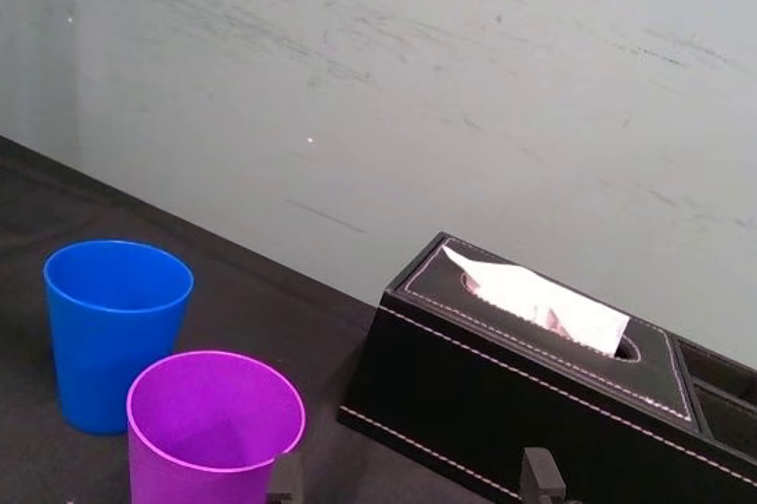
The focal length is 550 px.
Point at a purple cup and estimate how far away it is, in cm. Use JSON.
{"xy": [206, 475], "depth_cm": 17.3}
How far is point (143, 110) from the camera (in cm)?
78.0
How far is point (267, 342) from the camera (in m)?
0.38
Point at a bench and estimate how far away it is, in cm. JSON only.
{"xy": [13, 503], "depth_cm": 22.7}
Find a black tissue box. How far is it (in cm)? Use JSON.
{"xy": [523, 393], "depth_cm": 28.2}
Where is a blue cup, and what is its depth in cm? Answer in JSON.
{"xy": [116, 331], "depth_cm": 23.2}
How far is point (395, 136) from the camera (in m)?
0.67
